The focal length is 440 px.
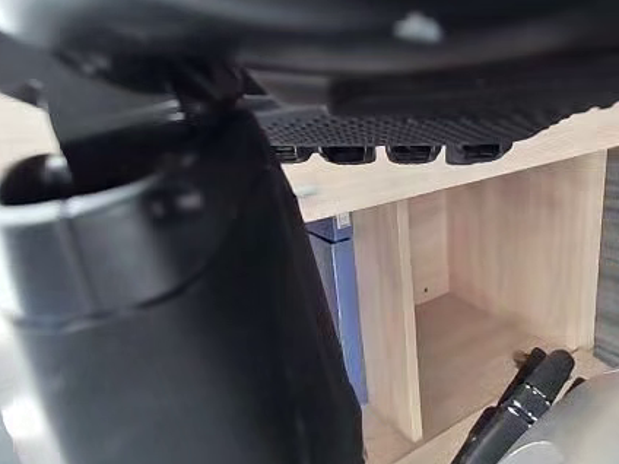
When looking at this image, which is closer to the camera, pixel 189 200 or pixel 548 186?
pixel 189 200

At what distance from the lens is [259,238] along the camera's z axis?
6.1cm

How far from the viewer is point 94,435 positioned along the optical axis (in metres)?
0.06

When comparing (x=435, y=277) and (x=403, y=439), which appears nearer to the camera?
(x=403, y=439)

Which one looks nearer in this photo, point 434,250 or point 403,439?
point 403,439

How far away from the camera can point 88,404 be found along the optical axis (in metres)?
0.06

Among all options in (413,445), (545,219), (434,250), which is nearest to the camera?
(413,445)

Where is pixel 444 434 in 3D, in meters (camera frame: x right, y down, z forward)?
(0.223, 0.333, 0.697)

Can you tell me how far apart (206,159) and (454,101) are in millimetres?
37

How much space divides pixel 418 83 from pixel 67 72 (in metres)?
0.04

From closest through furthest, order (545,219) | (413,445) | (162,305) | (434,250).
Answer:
(162,305) < (413,445) < (545,219) < (434,250)

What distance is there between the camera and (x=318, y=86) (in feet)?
0.21

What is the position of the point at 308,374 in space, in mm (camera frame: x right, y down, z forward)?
(0, 21, 66)

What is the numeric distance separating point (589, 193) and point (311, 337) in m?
0.82

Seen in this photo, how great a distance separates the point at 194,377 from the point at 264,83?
41 millimetres

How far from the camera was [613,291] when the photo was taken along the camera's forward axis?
0.74m

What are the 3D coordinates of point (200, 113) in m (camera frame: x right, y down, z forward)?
(-0.014, -0.016, 0.061)

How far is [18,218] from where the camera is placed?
5.1 cm

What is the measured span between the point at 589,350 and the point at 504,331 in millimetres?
164

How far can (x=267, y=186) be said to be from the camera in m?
0.07

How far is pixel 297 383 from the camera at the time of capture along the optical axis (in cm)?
6.3

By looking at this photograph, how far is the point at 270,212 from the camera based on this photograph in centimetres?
6.4
